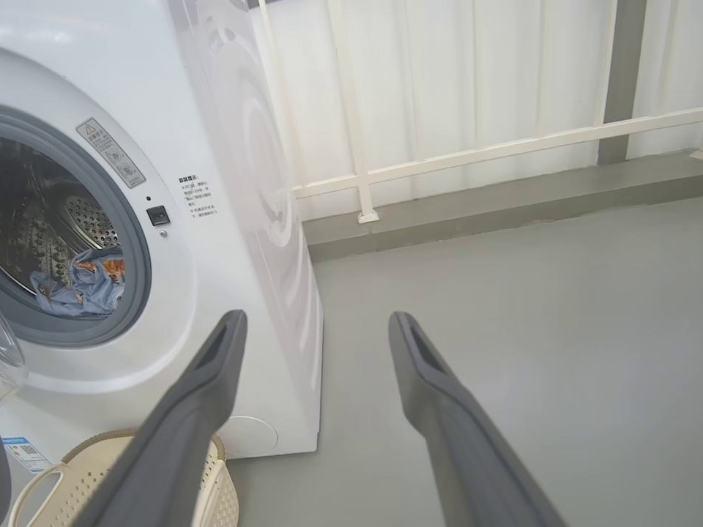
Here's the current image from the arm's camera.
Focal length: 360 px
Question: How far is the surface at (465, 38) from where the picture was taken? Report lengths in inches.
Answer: Its depth is about 48.1 inches.

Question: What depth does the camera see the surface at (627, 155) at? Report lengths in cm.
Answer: Roughly 150.1 centimetres.

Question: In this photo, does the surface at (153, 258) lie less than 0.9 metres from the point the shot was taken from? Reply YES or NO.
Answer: YES.

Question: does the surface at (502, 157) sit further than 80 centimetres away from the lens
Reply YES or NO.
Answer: YES.

